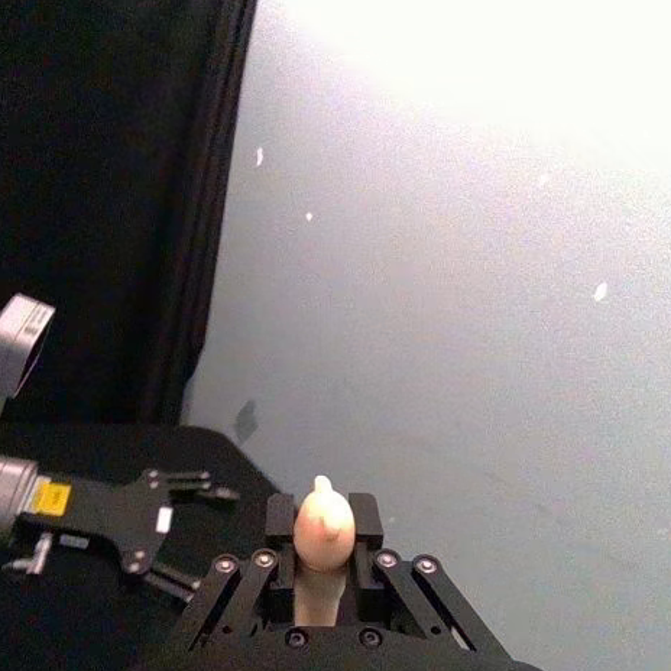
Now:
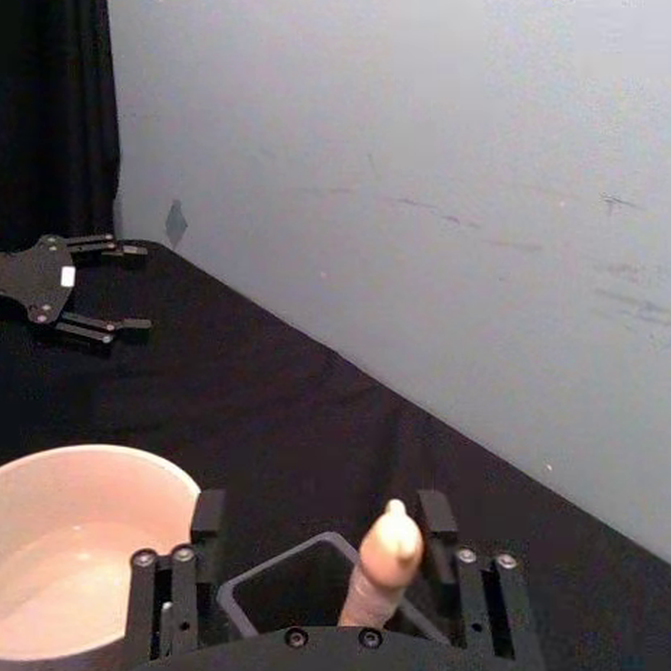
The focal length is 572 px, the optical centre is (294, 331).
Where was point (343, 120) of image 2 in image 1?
[435, 382]
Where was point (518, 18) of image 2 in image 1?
[622, 345]
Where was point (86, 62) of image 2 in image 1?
[193, 261]
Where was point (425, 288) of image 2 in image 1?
[503, 570]
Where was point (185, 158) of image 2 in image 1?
[268, 365]
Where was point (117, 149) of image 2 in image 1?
[202, 337]
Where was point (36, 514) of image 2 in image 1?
out of view
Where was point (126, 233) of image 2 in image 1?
[195, 416]
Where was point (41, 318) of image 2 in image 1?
[133, 567]
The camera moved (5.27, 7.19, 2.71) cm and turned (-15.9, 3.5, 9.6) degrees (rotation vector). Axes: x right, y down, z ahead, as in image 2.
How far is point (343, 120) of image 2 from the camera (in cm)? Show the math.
Same point in image 1: (435, 382)
Lens distortion: small
Corrected for the turn = (435, 382) rotated by (15.9, -3.5, -9.6) degrees = (394, 201)
Shift in y = 201 - 120 = 81 px
Pixels from centre = 201 - 331 = -130 px
Depth = (focal length · move down - pixels from centre · move ahead) / shift = (572 · 7.19 - (-130) · 2.71) / 81 = (4112.68 - (-352.3)) / 81 = 4464.98 / 81 = 55.1 cm
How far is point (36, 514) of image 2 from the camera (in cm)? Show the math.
Same point in image 1: out of view, so can't triangulate
Estimated depth ≈ 31.6 cm
